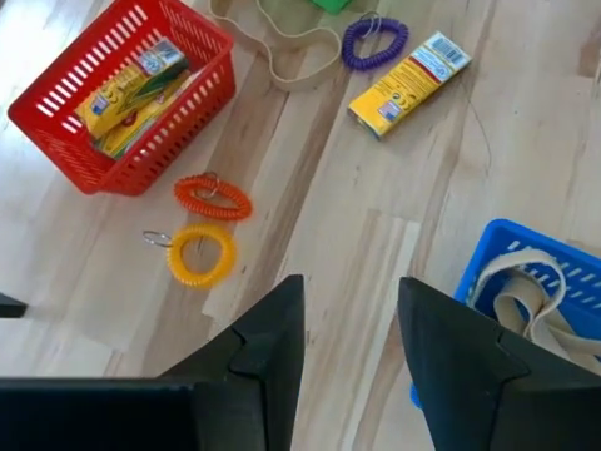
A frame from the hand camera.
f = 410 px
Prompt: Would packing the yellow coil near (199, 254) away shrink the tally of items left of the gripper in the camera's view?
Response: yes

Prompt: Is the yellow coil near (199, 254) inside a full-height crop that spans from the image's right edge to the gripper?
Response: no

